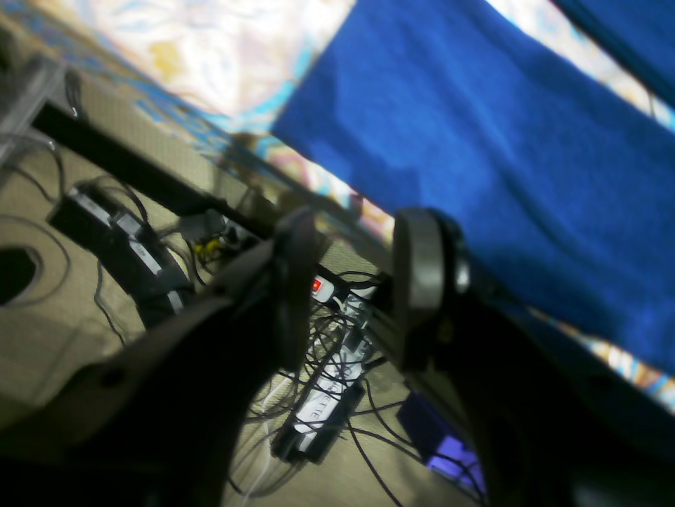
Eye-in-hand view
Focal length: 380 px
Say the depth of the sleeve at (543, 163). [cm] 17.9cm
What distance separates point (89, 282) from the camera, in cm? 87.6cm
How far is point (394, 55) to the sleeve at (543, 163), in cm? 8.7cm
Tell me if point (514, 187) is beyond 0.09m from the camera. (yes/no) yes
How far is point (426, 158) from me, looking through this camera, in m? 0.171m
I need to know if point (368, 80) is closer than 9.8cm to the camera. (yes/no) no
